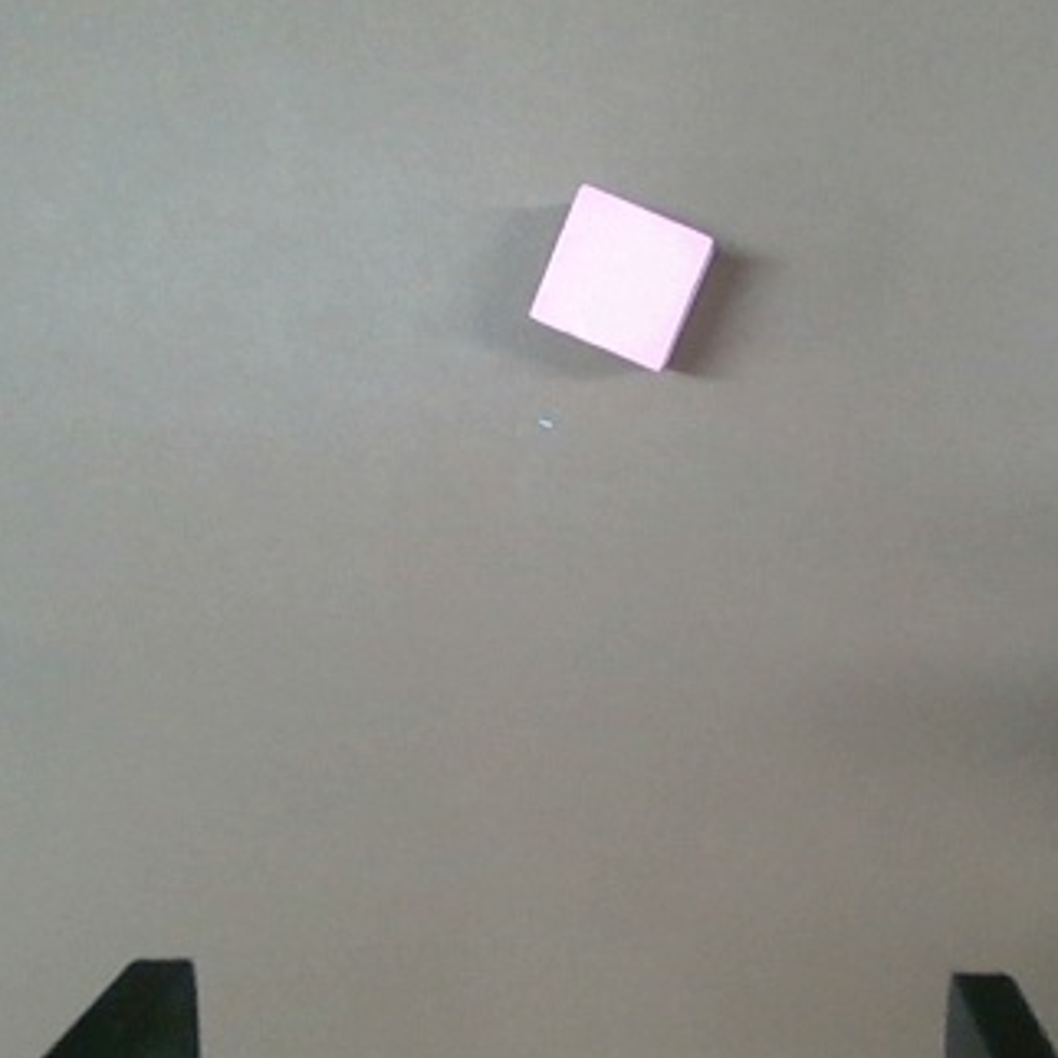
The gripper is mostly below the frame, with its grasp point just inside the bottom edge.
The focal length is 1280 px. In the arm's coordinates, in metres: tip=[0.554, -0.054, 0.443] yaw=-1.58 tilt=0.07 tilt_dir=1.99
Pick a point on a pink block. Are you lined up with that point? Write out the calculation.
Pink block: pixel (625, 264)
Going straight down, the gripper lands at: (690, 577)
Gap right in the picture ≈ -0.022 m
Gap up in the picture ≈ 0.141 m
Picture right, in the arm's axes = (cos(yaw), sin(yaw)) = (cos(-1.58), sin(-1.58)) = (-0.009, -1.000)
Picture up, in the arm's axes = (-sin(yaw), cos(yaw)) = (1.000, -0.009)
Move = gap right · picture right + gap up · picture up = -0.022 · (-0.009, -1.000) + 0.141 · (1.000, -0.009) = (0.141, 0.021) m
Goal = tip + move = (0.554, -0.054) + (0.141, 0.021) = (0.695, -0.033) m
Length of the move = √(0.141² + 0.021²) = 0.143 m
Lined up (within 0.02 m)? 0.143 ≥ 0.02, so no
